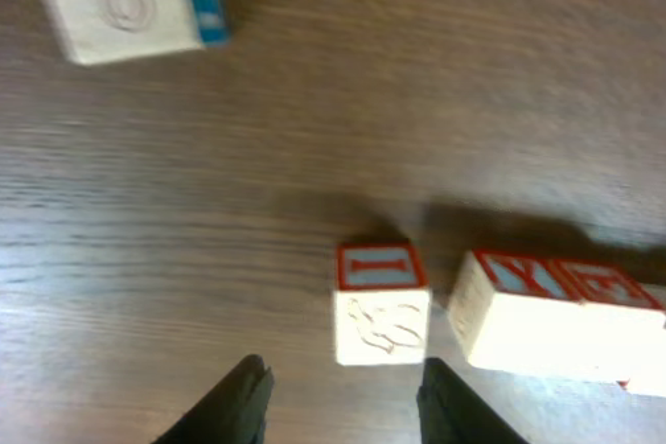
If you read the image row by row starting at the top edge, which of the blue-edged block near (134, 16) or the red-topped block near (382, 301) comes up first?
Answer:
The blue-edged block.
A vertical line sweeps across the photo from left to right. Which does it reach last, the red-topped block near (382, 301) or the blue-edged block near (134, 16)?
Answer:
The red-topped block.
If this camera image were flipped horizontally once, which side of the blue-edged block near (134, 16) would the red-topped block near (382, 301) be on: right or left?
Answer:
Left.
